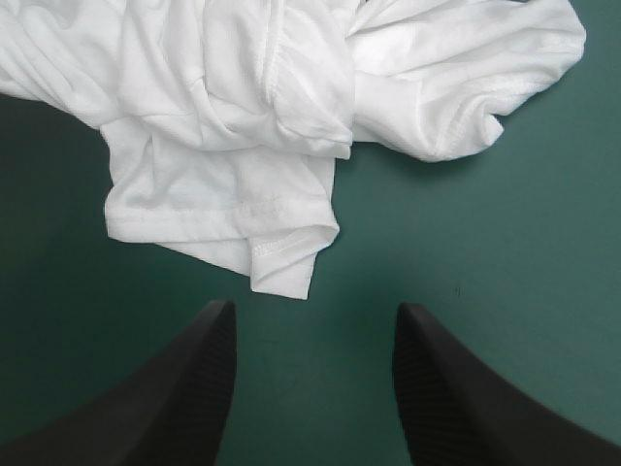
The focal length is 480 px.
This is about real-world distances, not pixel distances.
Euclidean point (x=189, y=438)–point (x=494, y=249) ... 0.210 m.
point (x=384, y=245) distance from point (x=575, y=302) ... 0.100 m.
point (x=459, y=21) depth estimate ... 0.263 m.
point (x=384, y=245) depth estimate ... 0.264 m.
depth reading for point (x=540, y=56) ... 0.240 m.
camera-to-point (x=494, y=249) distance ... 0.255 m.
